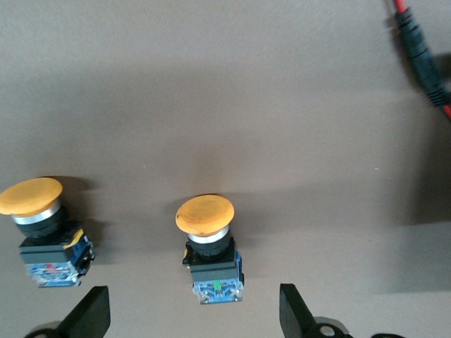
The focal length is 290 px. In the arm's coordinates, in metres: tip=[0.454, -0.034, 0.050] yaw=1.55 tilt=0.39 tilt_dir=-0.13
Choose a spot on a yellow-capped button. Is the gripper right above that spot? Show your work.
Yellow-capped button: pixel (207, 213)
Going straight down, the gripper lands at: (200, 253)
Offset right in the image ≈ 0.005 m
Offset up in the image ≈ 0.028 m
Image right, in the arm's axes = (cos(yaw), sin(yaw)) = (cos(1.55), sin(1.55)) = (0.021, 1.000)
Image up, in the arm's axes = (-sin(yaw), cos(yaw)) = (-1.000, 0.021)
Move = offset right * image right + offset up * image up = 0.005 * (0.021, 1.000) + 0.028 * (-1.000, 0.021) = (-0.028, 0.006) m
Goal = tip + move = (0.454, -0.034) + (-0.028, 0.006) = (0.426, -0.028) m
Length of the move = sqrt((-0.028)^2 + 0.006^2) = 0.029 m
Lined up (within 0.02 m)? 0.029 >= 0.02, so no
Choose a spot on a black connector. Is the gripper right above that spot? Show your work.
Black connector: pixel (425, 69)
Going straight down, the gripper lands at: (200, 253)
Offset right in the image ≈ 0.129 m
Offset up in the image ≈ 0.111 m
Image right, in the arm's axes = (cos(yaw), sin(yaw)) = (cos(1.55), sin(1.55)) = (0.021, 1.000)
Image up, in the arm's axes = (-sin(yaw), cos(yaw)) = (-1.000, 0.021)
Move = offset right * image right + offset up * image up = 0.129 * (0.021, 1.000) + 0.111 * (-1.000, 0.021) = (-0.108, 0.131) m
Goal = tip + move = (0.454, -0.034) + (-0.108, 0.131) = (0.346, 0.097) m
Length of the move = sqrt((-0.108)^2 + 0.131^2) = 0.170 m
Lined up (within 0.02 m)? 0.170 >= 0.02, so no
